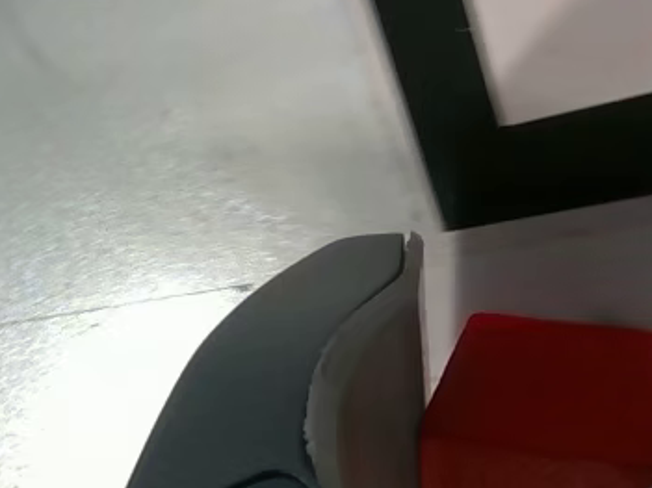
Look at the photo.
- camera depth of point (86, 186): 17.9 centimetres
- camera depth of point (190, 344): 18.9 centimetres
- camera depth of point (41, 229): 19.1 centimetres
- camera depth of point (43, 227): 19.1 centimetres
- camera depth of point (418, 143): 14.0 centimetres
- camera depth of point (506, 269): 14.4 centimetres
